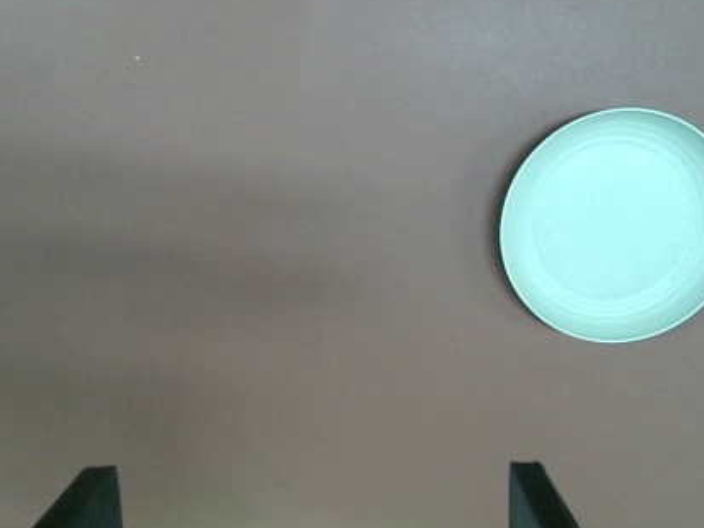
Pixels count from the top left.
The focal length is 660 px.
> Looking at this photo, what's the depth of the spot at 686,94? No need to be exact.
60cm
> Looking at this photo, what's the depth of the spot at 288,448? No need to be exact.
71cm
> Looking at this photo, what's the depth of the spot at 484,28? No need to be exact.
59cm
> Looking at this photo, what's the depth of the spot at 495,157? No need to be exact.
62cm
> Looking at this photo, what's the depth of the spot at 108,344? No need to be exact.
69cm
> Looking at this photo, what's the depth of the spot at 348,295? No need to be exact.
67cm
